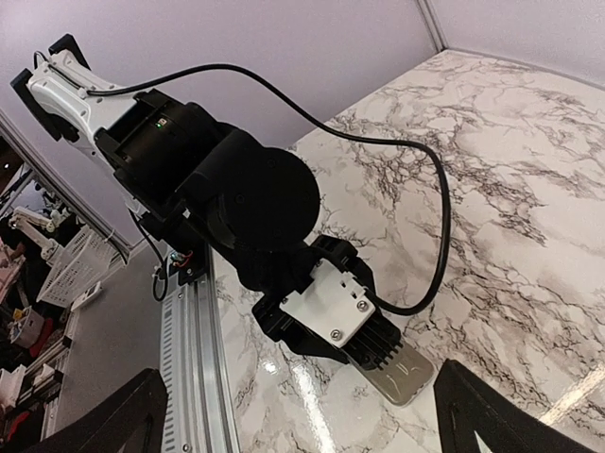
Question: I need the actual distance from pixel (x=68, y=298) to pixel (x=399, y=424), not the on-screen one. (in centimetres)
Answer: Close to 95.2 centimetres.

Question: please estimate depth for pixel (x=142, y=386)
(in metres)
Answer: It's 0.078 metres away.

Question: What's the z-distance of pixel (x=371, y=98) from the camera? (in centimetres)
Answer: 68.8 centimetres, roughly.

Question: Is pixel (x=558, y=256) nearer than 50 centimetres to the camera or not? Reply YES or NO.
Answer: YES.

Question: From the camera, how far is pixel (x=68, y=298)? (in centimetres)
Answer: That's 79.5 centimetres.

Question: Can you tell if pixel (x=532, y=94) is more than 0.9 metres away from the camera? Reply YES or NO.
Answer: NO.

